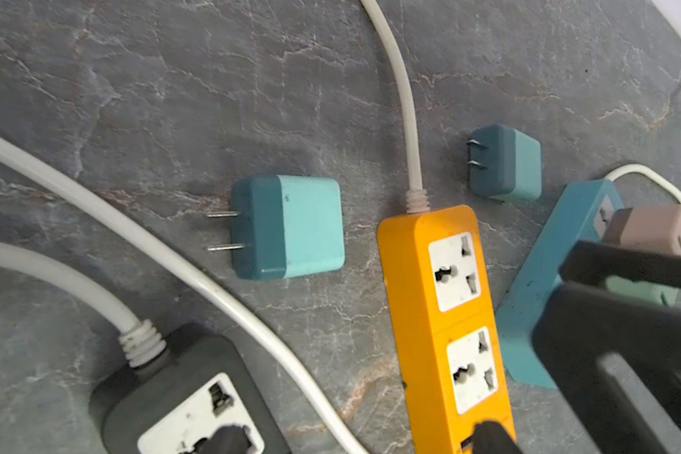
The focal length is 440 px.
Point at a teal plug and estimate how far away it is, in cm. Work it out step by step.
Location: (286, 236)
Edge pixels: (230, 230), (342, 222)
Size in the image = √((342 − 230)² + (230 − 222)²) = 112 px
Real size ≈ 5.0 cm
Distance from the camera = focal length × real size / size in the image = 440 × 5.0 / 112 = 19.6 cm
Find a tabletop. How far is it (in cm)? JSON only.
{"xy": [54, 14], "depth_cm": 17.2}
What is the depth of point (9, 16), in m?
0.16
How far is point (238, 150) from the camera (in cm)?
20.8
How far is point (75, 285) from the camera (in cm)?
15.4
